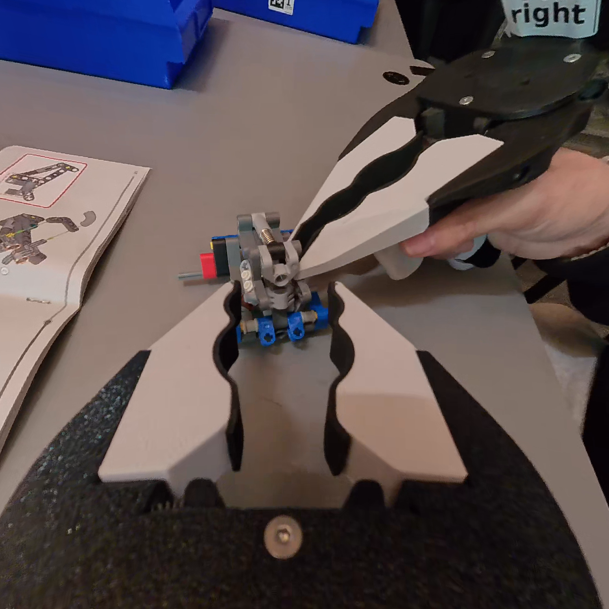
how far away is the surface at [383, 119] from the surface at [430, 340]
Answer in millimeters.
Just about 133mm.
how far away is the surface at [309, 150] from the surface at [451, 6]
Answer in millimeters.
Just about 800mm.
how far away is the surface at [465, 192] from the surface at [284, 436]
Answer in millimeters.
Just about 136mm.
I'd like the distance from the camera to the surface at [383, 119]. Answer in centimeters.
It's roughly 18.1cm from the lens.
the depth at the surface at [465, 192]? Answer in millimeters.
135mm, roughly.
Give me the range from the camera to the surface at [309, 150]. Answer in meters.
The camera is 0.305m from the surface at [309, 150].
